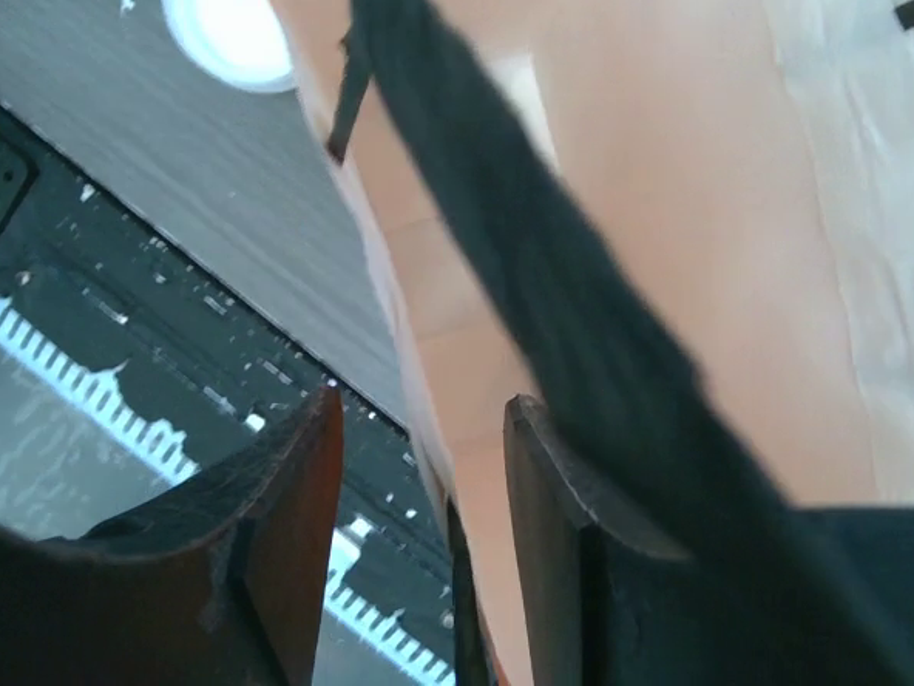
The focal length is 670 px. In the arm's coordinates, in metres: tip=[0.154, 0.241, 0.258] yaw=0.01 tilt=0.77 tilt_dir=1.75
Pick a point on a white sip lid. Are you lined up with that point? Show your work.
White sip lid: pixel (223, 22)
Spot straight below the gripper: (496, 305)
Gap right in the picture ≈ -0.143 m
Gap up in the picture ≈ 0.153 m
Picture right, in the arm's axes = (cos(yaw), sin(yaw)) = (cos(0.01), sin(0.01)) = (1.000, 0.010)
Picture up, in the arm's axes = (-sin(yaw), cos(yaw)) = (-0.010, 1.000)
Move = gap right × picture right + gap up × picture up = -0.143 × (1.000, 0.010) + 0.153 × (-0.010, 1.000) = (-0.145, 0.152) m
Goal = tip + move = (0.154, 0.241) + (-0.145, 0.152) = (0.009, 0.393) m
Length of the move = √((-0.145)² + 0.152²) = 0.210 m
Lined up (within 0.02 m)? 0.210 ≥ 0.02, so no
